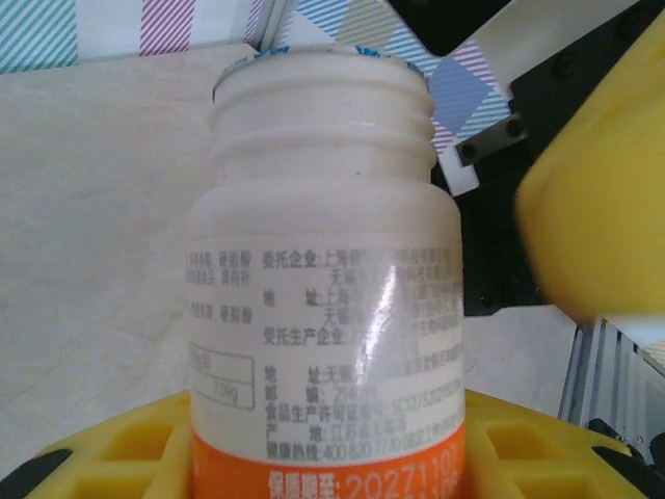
The spot at pixel (74,226) nearer to the lens than the spot at pixel (112,456)? (Y/N)
Answer:
N
The spot at pixel (164,238) nearer to the lens than the spot at pixel (337,415)? (Y/N)
Answer:
N
The spot at pixel (36,320) nearer to the lens than the spot at pixel (100,229)? (Y/N)
Answer:
Y
Estimate, in the real 3D scene, the distance from the spot at pixel (36,320) to the spot at pixel (171,369).
Answer:
10.6 centimetres
Camera-to-spot at pixel (171,369) range?
Answer:
32.4 centimetres
If you stretched a string from the spot at pixel (100,229) straight to the spot at pixel (164,238), how long would it be?
Answer:
5.6 centimetres
Calculate the distance from the spot at pixel (74,226) to the spot at pixel (337,415).
Answer:
39.1 centimetres
